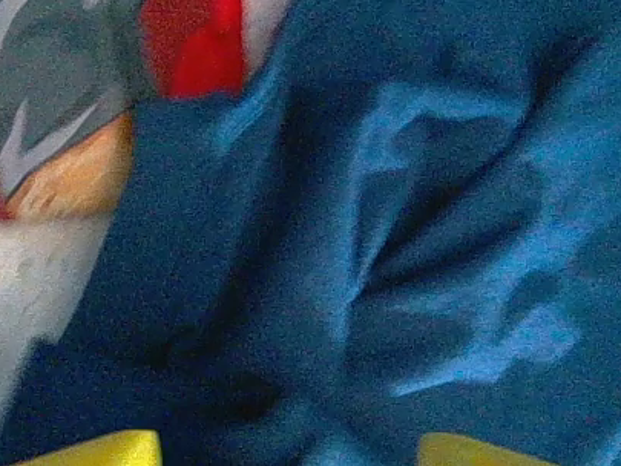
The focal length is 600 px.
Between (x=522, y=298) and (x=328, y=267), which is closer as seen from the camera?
(x=328, y=267)

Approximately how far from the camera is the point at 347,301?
7.51 inches

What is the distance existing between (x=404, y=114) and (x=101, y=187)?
98 mm

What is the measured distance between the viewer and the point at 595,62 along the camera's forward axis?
0.788 feet

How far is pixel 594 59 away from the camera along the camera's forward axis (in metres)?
0.240

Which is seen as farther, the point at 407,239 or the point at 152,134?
the point at 407,239

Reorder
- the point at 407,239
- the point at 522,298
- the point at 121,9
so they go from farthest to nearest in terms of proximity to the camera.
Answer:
1. the point at 522,298
2. the point at 407,239
3. the point at 121,9

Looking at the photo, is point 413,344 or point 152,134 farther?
point 413,344

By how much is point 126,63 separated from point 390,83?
0.269ft

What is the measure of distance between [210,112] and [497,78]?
11.6 centimetres

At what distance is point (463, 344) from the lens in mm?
218

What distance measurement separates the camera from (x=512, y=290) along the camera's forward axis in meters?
0.227

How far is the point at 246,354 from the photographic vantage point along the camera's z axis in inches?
7.16

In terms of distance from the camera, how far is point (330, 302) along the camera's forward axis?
7.40 inches

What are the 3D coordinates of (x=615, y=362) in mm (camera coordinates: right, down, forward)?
(134, 57, 267)

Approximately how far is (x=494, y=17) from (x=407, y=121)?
6.7 cm

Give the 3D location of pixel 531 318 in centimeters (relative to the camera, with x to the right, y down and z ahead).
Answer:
(8.6, 3.3, 23.7)

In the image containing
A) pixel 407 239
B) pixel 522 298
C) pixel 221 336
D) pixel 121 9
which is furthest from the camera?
pixel 522 298

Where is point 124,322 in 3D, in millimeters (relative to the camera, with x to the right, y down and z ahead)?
(-55, 27, 175)

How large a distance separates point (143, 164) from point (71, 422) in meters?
0.077

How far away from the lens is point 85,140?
163 millimetres

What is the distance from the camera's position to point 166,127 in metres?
0.168
